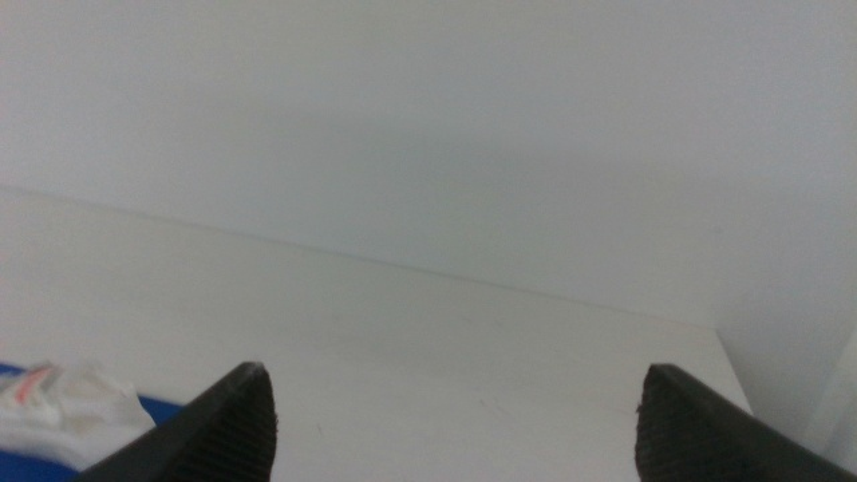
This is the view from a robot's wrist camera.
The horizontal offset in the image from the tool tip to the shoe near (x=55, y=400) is 23.2 cm left.
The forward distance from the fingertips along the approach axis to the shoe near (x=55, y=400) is 20.9 cm.
